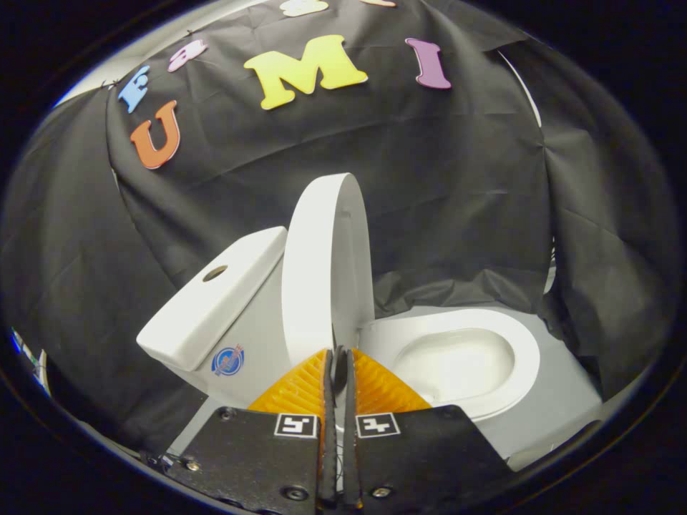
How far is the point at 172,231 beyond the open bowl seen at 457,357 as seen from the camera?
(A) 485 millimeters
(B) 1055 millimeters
A
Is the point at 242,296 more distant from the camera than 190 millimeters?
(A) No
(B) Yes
B
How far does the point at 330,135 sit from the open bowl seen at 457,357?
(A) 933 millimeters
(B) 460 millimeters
A
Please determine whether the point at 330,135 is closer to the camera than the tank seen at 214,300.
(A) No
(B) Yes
A
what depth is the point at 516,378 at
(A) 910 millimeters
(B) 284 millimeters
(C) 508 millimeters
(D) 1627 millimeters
B
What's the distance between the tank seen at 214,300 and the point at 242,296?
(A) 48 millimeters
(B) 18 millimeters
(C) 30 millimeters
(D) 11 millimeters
A
